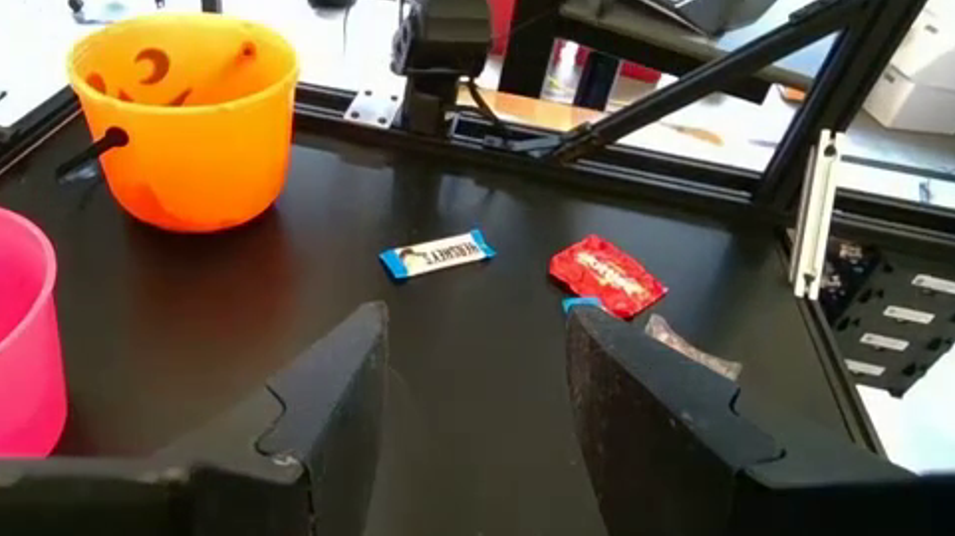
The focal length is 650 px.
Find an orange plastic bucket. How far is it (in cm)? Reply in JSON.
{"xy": [181, 78], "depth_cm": 58.3}
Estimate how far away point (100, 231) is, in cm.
53.1
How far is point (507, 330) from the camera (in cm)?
49.0
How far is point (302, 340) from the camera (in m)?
0.46
